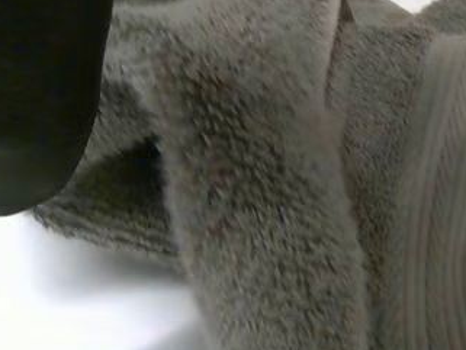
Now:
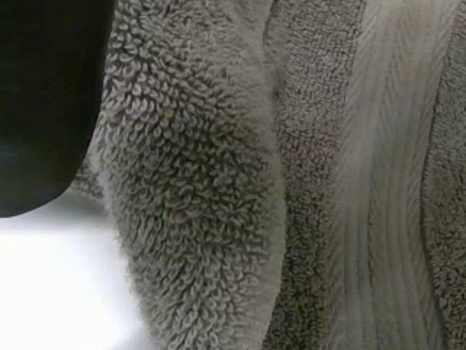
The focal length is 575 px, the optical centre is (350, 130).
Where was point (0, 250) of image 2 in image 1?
[60, 299]
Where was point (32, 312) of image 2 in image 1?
out of view
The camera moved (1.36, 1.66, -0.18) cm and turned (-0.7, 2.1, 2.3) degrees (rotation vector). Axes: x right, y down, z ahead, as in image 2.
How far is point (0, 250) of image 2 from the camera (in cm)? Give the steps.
Match in image 1: (60, 299)
Lens distortion: small
Corrected for the turn = (60, 299) rotated by (0.7, -2.1, -2.3) degrees = (41, 307)
Shift in y = 307 − 250 = 57 px
Pixels from centre = 307 − 130 = 177 px
Depth = (focal length × move down − pixels from centre × move ahead) / shift = (575 × 1.66 − 177 × (-0.18)) / 57 = (954.5 − (-31.86)) / 57 = 986.36 / 57 = 17.3 cm
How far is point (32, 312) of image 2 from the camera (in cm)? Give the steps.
Match in image 1: out of view, so can't triangulate
Depth ≈ 16.0 cm
